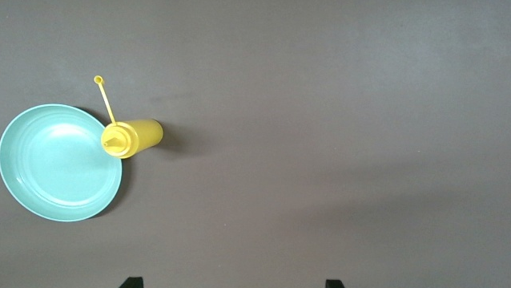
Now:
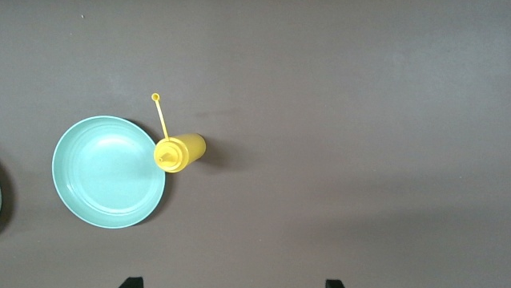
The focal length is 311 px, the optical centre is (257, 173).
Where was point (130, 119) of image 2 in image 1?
[80, 107]
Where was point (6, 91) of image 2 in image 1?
out of view
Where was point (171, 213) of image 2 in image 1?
[131, 203]
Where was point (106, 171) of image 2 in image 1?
[59, 162]
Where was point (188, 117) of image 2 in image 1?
[142, 102]
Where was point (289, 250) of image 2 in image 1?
[255, 233]
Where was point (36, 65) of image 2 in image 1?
out of view
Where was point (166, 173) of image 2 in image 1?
[122, 161]
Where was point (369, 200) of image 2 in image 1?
[332, 179]
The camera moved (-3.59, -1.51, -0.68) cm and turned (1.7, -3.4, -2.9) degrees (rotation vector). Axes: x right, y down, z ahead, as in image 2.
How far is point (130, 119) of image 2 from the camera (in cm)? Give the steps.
In image 1: (80, 107)
Lens distortion: small
With the camera's turn undone = (80, 107) rotated by (-1.7, 3.4, 2.9) degrees = (108, 110)
Shift in x = 108 − 130 = -22 px
Pixels from centre = 108 − 257 = -149 px
Depth = (focal length × move right − pixels from centre × move ahead) / shift = (311 × (-3.59) − (-149) × (-0.68)) / (-22) = (-1116.49 − 101.32) / (-22) = -1217.81 / (-22) = 55.4 cm
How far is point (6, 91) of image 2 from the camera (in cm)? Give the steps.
In image 1: out of view, so can't triangulate
Depth by eye ≈ 54.1 cm
